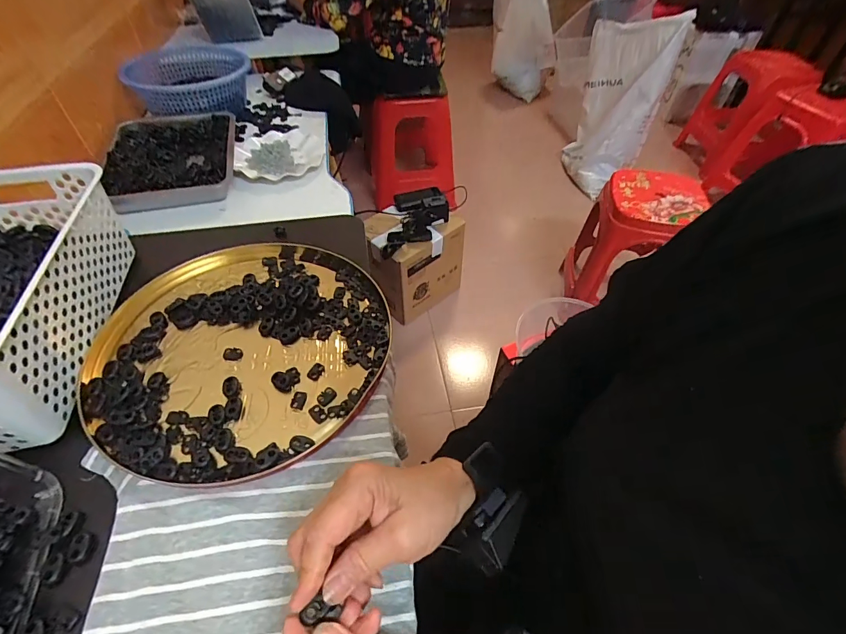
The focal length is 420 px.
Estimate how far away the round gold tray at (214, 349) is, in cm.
43.6
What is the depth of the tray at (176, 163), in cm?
84.7
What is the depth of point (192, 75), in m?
0.973
